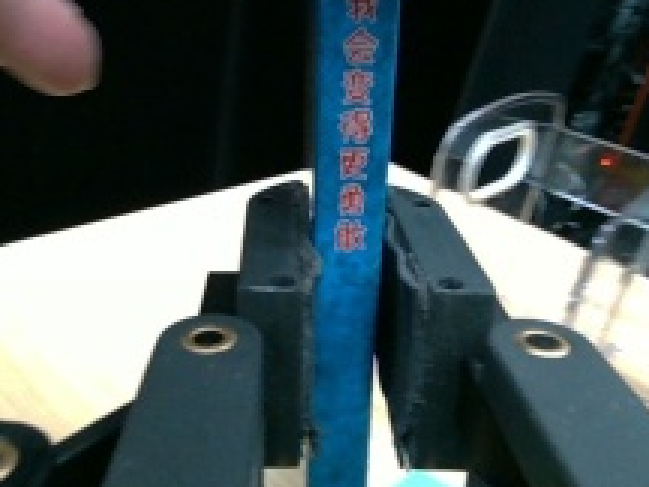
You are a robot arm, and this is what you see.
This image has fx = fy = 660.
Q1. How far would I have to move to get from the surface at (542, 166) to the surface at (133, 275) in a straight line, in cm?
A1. roughly 26.5 cm

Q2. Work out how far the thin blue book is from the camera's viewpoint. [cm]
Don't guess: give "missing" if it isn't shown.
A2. roughly 8.0 cm

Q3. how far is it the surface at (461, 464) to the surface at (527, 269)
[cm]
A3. roughly 44.7 cm

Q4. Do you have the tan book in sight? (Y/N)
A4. N

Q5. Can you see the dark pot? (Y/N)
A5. N

